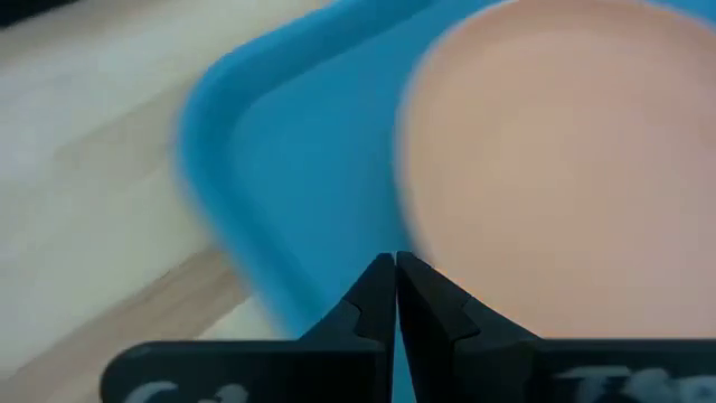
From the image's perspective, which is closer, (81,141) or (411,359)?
(411,359)

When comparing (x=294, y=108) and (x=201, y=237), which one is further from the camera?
(x=294, y=108)

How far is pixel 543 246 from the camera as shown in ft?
0.64

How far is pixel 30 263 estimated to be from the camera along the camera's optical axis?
0.553 ft

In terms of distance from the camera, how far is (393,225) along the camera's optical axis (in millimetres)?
193

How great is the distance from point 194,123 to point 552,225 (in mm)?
203

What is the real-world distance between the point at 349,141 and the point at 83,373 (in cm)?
16.7

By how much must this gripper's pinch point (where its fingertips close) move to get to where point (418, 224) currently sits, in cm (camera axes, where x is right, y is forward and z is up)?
(2.0, 8.0, 0.9)

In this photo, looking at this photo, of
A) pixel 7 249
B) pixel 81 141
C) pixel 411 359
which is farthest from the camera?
pixel 81 141

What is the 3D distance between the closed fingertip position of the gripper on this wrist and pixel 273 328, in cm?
8.7

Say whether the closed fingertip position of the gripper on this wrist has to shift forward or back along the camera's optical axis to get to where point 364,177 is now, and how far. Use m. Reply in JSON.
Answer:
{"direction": "forward", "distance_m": 0.094}

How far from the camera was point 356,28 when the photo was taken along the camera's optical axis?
0.771ft

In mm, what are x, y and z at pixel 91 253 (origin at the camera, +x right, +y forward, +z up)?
(-130, 173, -23)

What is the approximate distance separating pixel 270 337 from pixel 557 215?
0.17 m

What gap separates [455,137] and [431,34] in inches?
3.36

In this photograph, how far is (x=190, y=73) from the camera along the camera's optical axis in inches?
8.61

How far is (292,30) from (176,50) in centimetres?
7.6

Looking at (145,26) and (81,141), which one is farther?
(145,26)

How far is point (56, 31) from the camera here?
0.723ft

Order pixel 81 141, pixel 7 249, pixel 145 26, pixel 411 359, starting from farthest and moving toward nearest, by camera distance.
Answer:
1. pixel 145 26
2. pixel 81 141
3. pixel 7 249
4. pixel 411 359

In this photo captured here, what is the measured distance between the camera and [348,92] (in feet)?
0.74

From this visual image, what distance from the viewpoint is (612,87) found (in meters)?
0.24

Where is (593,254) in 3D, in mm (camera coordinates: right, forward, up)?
(126, 195, -27)

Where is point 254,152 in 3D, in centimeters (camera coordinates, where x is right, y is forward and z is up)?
(-6.0, 20.2, 2.9)

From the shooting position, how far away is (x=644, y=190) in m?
0.21

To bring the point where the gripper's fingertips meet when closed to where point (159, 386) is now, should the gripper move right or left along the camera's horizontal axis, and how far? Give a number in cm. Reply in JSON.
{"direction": "left", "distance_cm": 3.1}

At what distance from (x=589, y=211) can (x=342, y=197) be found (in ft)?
0.46
